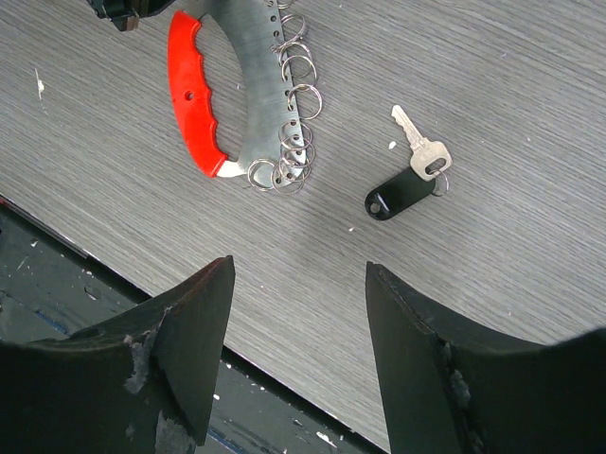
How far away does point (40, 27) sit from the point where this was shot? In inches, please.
11.2 in.
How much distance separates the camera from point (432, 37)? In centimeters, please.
Looks like 23.0 cm.
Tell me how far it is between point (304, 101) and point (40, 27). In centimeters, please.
They're about 21.9 cm apart.
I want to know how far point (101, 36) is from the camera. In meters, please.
About 0.275 m from the camera.
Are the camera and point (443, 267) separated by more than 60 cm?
No
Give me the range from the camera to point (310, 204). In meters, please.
I'd say 0.257 m.
